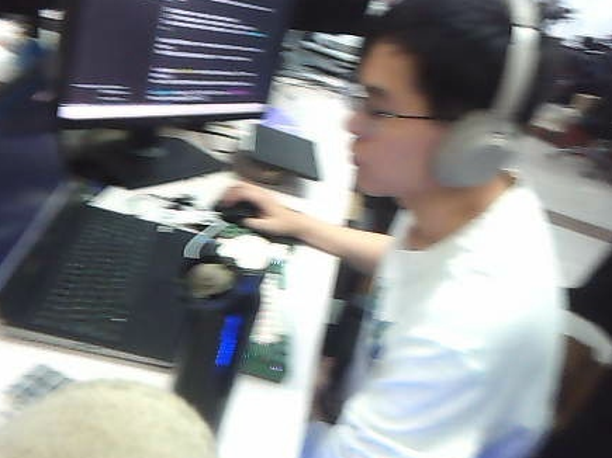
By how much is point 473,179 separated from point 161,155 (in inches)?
34.16

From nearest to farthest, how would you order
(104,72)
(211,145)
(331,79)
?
(104,72) → (211,145) → (331,79)

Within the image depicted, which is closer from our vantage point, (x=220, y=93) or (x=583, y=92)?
(x=220, y=93)

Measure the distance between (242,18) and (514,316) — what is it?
0.890 meters

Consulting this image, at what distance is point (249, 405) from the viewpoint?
812 mm

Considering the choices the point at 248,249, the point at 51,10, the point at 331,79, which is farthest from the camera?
the point at 331,79

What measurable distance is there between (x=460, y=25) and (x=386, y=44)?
8.7cm

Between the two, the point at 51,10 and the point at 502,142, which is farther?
the point at 51,10

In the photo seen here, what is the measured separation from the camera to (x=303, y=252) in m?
1.244

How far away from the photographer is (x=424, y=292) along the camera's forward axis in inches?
32.42

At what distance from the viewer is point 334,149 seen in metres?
1.920

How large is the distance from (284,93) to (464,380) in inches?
69.83

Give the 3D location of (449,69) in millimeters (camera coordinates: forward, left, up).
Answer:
(703, -155, 173)

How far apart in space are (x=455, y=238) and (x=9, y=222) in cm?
58.4

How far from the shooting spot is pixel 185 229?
1.146m

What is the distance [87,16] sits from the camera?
3.328 feet

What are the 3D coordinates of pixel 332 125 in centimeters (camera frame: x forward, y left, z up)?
(218.3, -9.0, 35.2)

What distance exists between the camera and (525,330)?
78.1 centimetres

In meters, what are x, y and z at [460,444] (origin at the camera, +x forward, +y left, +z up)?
(0.790, -0.188, -0.263)

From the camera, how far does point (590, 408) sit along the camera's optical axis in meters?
0.943

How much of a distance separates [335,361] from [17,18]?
895mm

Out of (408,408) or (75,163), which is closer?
(408,408)

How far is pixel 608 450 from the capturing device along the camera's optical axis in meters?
0.887
